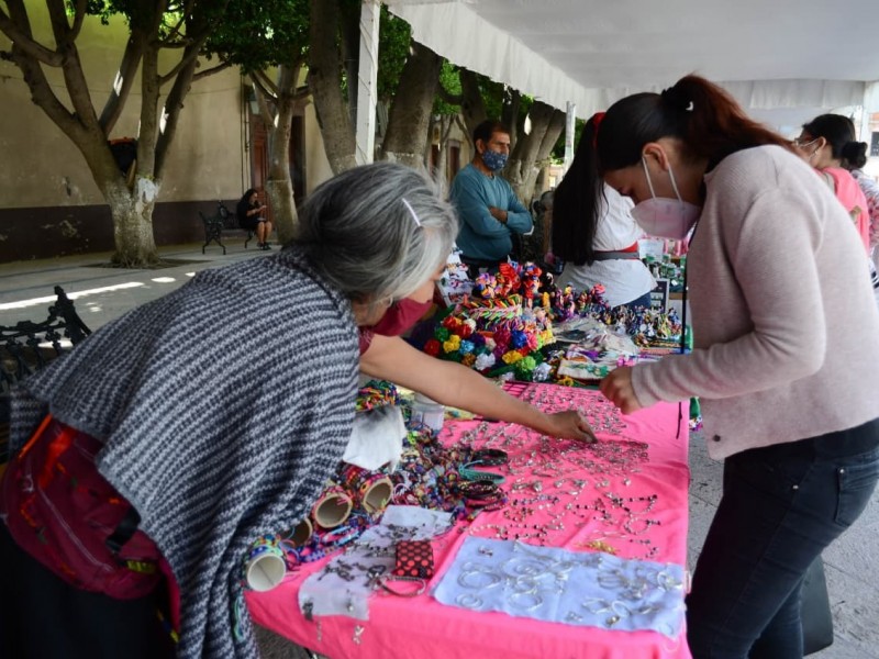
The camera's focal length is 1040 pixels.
> which one closer to camera, the jewelry display at (564,585) or the woman with dark hair at (598,233)?
The jewelry display is closest.
> Let me check the distance from the woman with dark hair at (598,233) to the jewelry display at (564,585). [metres] Round it.
Around 2.1 metres.
> how long is the jewelry display at (564,585) actually, not in the image
[metres] Round it.
It's 0.5 metres long.
